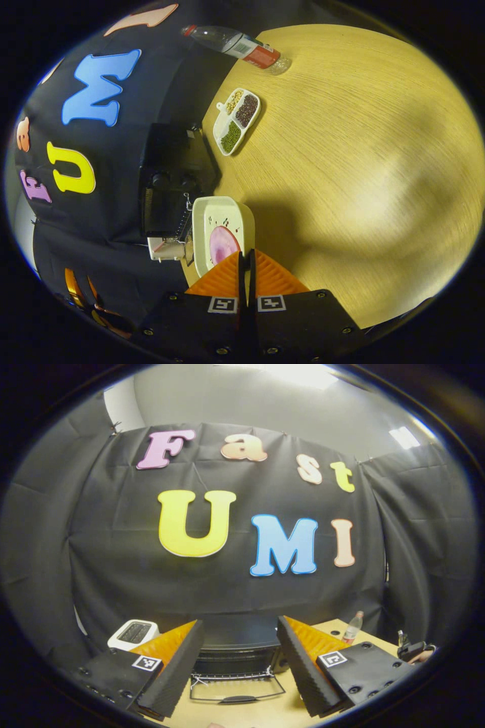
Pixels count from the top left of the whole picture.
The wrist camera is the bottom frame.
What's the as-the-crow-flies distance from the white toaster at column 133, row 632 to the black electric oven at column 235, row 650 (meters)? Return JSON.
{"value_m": 0.353}
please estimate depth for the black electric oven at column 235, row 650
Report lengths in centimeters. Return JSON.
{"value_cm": 34.3}
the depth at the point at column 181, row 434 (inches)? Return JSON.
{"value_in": 27.3}
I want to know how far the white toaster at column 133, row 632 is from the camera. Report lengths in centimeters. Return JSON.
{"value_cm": 37.8}
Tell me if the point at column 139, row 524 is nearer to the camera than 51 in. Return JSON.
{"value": true}
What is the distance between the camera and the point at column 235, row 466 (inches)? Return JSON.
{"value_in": 28.9}
